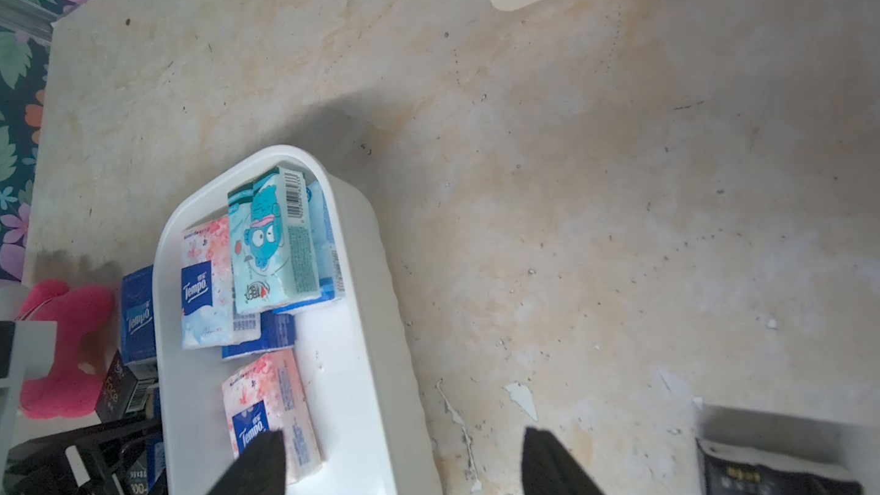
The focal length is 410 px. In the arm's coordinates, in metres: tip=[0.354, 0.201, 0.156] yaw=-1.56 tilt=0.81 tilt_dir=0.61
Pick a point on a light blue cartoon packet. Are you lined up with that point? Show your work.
Light blue cartoon packet: at (273, 242)
Going straight down, the gripper lands at: (528, 371)
Error right in the picture ≈ -0.123 m
Error up in the picture ≈ 0.062 m
Picture right, in the arm's axes = (cos(yaw), sin(yaw)) = (cos(-1.56), sin(-1.56)) = (0.011, -1.000)
Picture up, in the arm's axes = (-sin(yaw), cos(yaw)) = (1.000, 0.011)
Move = error right * picture right + error up * picture up = -0.123 * (0.011, -1.000) + 0.062 * (1.000, 0.011) = (0.061, 0.124) m
New position = tip + move = (0.354, 0.201) + (0.061, 0.124) = (0.415, 0.325) m
Distance to move = sqrt(0.061^2 + 0.124^2) = 0.138 m
Lined up (within 0.02 m)? 0.138 >= 0.02, so no
